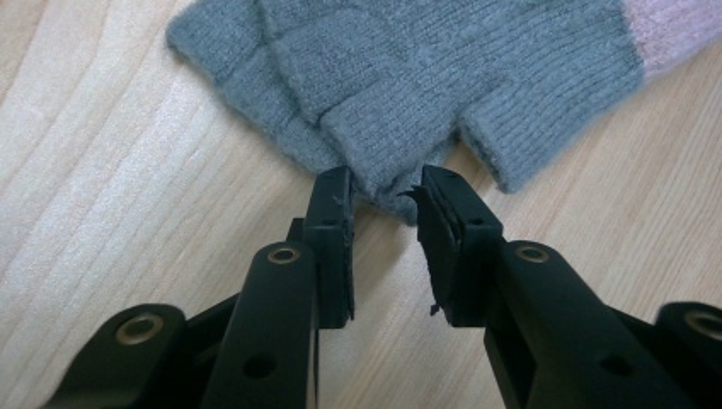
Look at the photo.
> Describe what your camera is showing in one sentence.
My black gripper's two jaws are open near the edge of grey-blue knitted fingerless gloves with a pinkish cuff, lying on a pale wood-grain surface.
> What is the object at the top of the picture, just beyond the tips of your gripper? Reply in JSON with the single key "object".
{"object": "knitted fingerless gloves"}
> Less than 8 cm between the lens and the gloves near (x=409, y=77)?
no
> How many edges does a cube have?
A cube has twelve edges.
